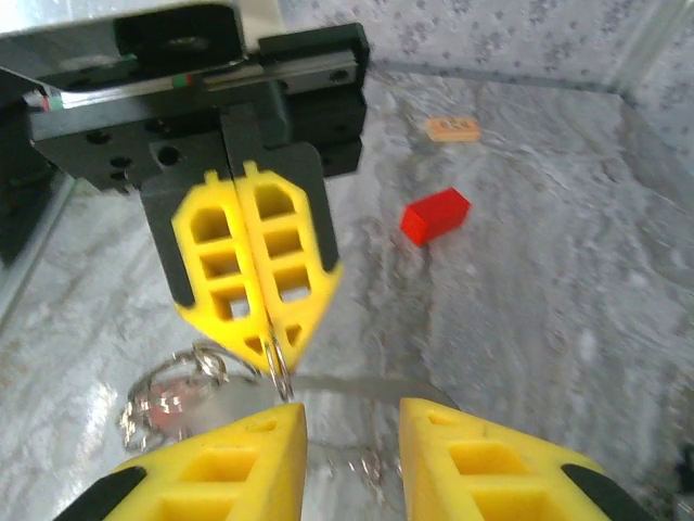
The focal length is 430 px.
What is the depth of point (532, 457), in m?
0.065
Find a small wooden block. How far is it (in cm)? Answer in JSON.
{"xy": [441, 129], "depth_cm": 50.4}
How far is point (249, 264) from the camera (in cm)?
12.6
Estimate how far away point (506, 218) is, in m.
0.440
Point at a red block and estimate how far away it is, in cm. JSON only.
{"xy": [439, 212], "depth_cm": 38.8}
